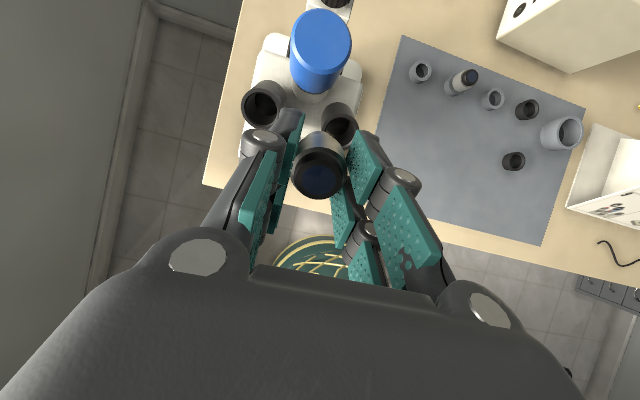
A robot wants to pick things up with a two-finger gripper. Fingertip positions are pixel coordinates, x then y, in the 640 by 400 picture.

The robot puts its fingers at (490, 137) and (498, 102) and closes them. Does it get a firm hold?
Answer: No

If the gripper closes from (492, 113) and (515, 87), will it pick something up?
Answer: No

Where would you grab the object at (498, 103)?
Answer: [[486, 84], [493, 115]]

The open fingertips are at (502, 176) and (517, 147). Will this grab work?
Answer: Yes

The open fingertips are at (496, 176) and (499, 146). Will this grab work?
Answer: No

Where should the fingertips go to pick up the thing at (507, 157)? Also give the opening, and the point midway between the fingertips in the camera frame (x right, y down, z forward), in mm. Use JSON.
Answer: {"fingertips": [[510, 146], [510, 175]], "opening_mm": 59, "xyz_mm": [391, -80, 479]}

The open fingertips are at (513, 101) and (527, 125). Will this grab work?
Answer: Yes

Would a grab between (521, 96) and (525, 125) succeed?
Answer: Yes

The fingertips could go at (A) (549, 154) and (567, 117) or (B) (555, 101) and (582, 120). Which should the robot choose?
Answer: A

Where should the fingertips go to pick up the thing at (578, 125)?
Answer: [[556, 113], [557, 155]]

